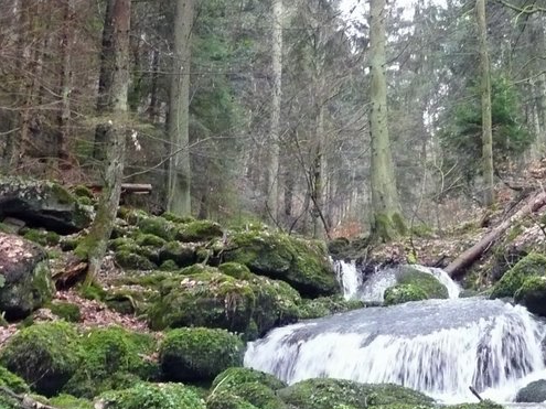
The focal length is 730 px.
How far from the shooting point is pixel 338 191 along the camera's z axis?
32007 mm

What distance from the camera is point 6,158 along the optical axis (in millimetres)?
17362

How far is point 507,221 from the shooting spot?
15800 mm

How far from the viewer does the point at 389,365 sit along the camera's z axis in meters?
9.79

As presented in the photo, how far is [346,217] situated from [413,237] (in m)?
18.2

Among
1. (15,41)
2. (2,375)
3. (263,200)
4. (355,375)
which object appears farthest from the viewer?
(263,200)

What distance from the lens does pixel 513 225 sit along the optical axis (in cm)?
1498

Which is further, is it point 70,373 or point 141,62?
point 141,62

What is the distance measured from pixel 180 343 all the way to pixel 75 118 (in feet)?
19.3

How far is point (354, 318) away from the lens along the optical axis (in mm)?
11809

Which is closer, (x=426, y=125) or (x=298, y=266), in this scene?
(x=298, y=266)

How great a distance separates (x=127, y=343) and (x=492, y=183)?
1266 centimetres

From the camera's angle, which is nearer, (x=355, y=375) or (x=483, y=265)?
(x=355, y=375)

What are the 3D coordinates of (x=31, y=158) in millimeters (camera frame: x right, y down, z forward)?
(-5366, -1069, 16864)

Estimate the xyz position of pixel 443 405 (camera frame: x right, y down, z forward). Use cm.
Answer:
(188, 218, 811)

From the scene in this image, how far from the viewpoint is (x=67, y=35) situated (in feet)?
49.9

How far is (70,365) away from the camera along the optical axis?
7.73 meters

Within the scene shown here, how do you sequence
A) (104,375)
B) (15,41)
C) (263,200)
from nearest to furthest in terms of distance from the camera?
1. (104,375)
2. (15,41)
3. (263,200)

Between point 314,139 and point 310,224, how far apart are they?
8.39 meters

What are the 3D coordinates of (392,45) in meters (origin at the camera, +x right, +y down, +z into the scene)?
(4.54, -6.05, 27.26)

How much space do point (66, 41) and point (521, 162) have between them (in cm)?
1500

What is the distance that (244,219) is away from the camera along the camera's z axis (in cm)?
2237

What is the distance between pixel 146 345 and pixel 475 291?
288 inches
